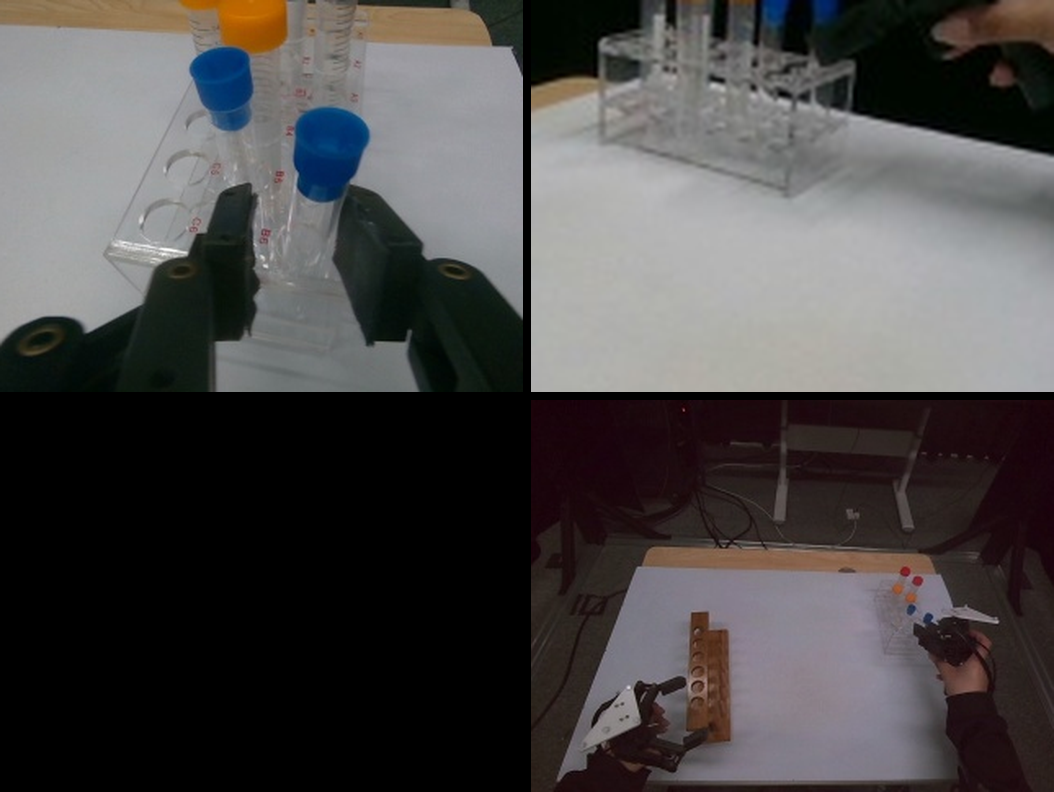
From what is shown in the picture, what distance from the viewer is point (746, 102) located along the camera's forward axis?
1.813ft

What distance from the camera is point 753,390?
32.2 cm

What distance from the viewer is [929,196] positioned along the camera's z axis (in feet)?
1.765

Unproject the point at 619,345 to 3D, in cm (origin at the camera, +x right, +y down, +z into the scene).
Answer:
(-7.5, 6.4, 34.1)

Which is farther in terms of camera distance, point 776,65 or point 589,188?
point 776,65

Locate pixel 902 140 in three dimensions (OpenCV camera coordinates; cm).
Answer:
(8.3, -4.2, 64.0)

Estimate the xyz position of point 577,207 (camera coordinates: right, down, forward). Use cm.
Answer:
(-12.7, 0.7, 47.2)

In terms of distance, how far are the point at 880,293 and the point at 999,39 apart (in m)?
0.173

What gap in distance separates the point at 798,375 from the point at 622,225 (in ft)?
0.537

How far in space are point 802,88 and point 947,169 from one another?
14.1cm

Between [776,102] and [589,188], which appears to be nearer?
[589,188]

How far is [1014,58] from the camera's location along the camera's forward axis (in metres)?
0.507

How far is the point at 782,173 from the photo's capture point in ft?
1.773

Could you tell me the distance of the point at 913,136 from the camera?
0.656 metres

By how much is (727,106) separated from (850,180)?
98 millimetres

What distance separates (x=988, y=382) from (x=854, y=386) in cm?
5.8

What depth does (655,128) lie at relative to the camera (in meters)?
0.589

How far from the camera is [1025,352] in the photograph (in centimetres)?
37.0

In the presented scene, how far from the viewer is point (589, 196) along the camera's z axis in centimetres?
48.9

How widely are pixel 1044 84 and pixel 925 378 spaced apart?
23.9 centimetres
